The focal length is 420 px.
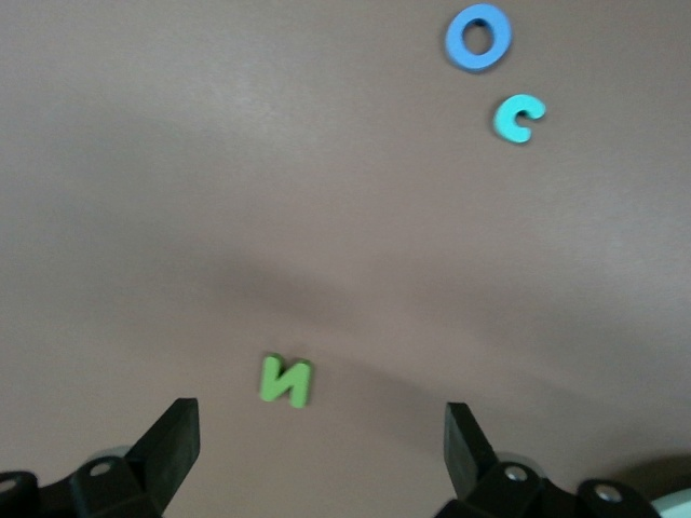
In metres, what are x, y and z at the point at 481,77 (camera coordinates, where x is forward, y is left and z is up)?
(0.232, -0.074, 0.104)

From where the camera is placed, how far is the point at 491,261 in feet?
0.816

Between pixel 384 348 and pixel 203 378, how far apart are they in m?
0.127

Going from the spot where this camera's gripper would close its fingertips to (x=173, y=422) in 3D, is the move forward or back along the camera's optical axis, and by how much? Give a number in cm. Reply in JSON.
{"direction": "back", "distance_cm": 3.4}

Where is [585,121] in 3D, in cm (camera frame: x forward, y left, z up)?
(22.9, -13.1, 7.9)

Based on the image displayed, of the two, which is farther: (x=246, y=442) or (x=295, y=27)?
(x=246, y=442)

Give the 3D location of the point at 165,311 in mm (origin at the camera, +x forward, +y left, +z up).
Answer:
(283, 124, -32)

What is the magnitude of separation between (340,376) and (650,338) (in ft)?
0.616

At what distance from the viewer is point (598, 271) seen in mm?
242

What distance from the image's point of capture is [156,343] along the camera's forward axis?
28.8 cm

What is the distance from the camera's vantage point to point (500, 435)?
10.48 inches

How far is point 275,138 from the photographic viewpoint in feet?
0.831

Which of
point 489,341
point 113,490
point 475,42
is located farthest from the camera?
point 489,341

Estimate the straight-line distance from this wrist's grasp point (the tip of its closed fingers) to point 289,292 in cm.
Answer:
11.6

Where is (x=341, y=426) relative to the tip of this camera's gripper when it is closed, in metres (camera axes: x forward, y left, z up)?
(0.115, -0.006, -0.047)

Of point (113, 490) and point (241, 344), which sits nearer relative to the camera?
point (113, 490)

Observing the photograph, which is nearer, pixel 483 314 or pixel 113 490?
pixel 113 490

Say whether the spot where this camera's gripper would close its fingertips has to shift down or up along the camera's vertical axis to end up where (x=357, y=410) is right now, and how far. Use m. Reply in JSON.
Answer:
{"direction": "down", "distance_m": 0.035}

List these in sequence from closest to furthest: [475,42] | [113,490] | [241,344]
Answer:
[113,490] < [475,42] < [241,344]

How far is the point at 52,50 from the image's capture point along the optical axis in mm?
262

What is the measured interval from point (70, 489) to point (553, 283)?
0.793 feet

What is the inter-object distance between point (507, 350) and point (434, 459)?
0.290 ft

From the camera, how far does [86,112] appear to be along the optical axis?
266 millimetres

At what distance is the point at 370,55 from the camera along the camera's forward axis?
238 mm

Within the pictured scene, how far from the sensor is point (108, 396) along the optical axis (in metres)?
0.300

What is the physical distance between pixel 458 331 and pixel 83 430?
281 millimetres

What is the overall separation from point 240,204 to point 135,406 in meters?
0.167
